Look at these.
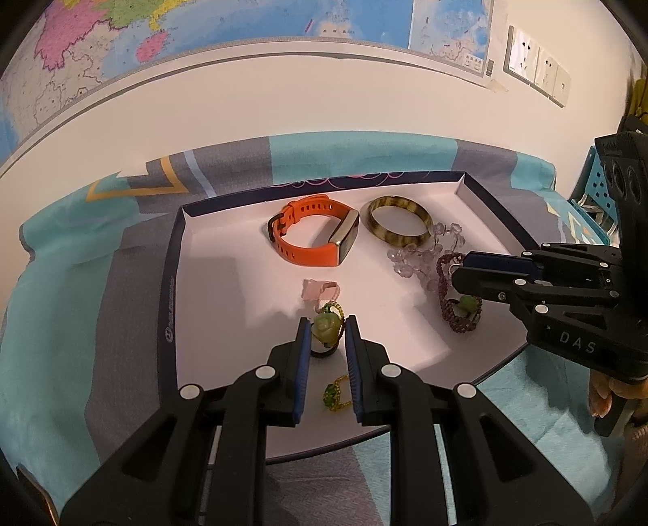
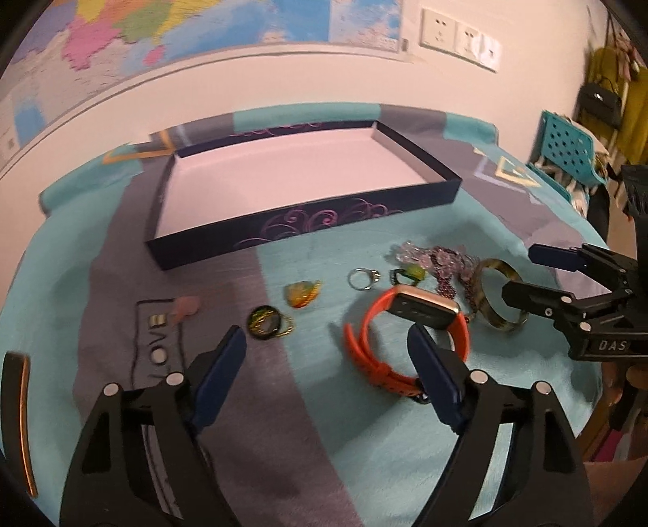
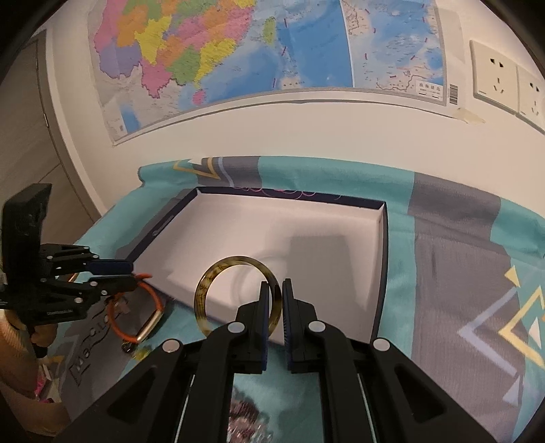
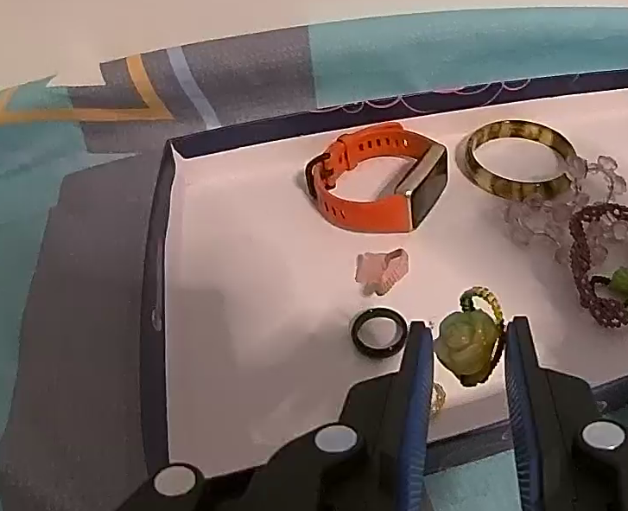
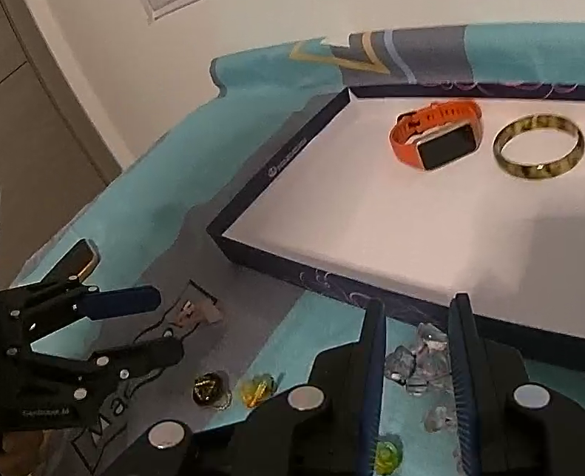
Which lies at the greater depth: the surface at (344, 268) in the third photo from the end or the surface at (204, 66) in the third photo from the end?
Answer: surface at (204, 66) in the third photo from the end
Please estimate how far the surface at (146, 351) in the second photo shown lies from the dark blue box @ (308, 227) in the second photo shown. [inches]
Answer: 6.0
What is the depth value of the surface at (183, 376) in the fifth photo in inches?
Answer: 10.9
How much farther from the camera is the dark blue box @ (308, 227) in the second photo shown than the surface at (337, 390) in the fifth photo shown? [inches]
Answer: 4.5
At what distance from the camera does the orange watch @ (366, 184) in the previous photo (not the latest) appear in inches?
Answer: 10.6
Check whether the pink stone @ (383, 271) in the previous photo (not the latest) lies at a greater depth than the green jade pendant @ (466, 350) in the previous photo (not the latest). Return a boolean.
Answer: true
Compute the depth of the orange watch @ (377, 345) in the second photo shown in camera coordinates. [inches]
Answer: 5.5
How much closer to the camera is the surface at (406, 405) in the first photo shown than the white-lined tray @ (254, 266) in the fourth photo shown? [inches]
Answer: 7.1
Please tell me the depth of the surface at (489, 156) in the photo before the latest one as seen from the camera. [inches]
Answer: 10.8
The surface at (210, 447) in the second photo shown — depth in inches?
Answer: 3.6
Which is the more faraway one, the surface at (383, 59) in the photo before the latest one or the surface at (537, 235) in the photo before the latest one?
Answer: surface at (383, 59) in the photo before the latest one
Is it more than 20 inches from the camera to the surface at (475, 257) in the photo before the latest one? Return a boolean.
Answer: false
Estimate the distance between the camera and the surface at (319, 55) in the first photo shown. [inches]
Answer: 7.5
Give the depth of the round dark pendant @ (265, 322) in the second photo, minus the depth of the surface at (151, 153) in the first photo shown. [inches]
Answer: -2.6
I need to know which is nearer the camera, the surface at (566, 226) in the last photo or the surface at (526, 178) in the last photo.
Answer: surface at (566, 226) in the last photo
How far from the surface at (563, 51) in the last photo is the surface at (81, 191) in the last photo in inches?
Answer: 59.6
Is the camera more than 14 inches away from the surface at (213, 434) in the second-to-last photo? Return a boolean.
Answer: false
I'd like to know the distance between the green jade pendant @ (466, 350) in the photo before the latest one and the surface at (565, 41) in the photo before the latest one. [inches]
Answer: 11.8
